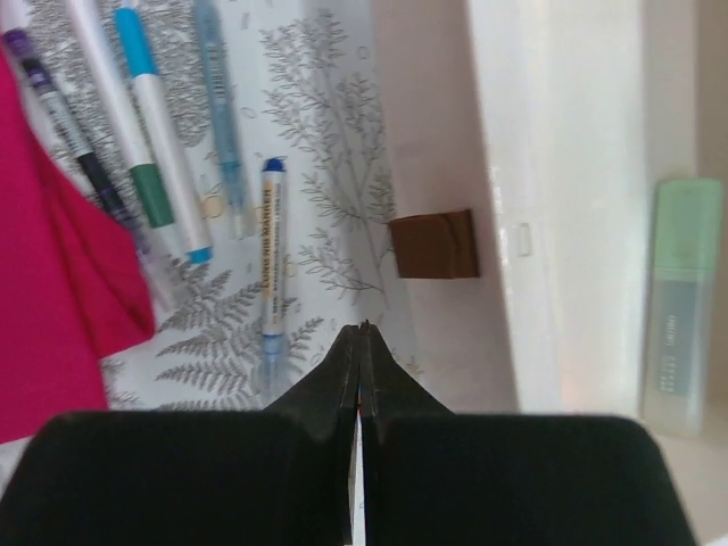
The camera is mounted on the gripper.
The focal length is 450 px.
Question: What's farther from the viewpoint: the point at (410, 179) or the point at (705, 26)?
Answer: the point at (705, 26)

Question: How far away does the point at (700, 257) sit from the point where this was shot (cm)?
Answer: 20.1 centimetres

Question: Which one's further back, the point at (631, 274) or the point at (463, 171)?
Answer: the point at (631, 274)

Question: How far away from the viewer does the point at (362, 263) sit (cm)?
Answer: 26.1 centimetres

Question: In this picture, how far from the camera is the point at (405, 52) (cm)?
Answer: 14.8 centimetres

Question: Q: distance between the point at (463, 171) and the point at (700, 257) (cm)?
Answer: 14.7 centimetres

